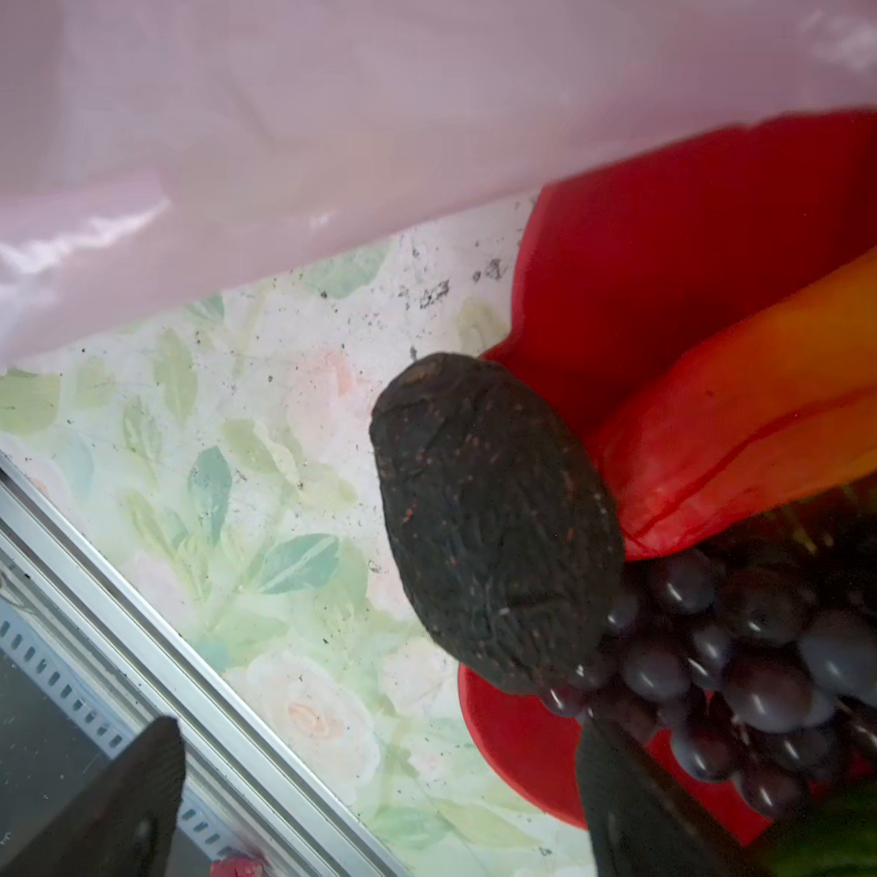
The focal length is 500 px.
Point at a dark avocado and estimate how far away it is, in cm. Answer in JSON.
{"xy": [492, 521], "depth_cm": 10.1}
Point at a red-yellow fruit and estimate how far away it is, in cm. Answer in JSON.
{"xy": [836, 359], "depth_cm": 11.3}
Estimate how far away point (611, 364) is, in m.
0.142
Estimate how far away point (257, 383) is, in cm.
20.7
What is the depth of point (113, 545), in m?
0.265
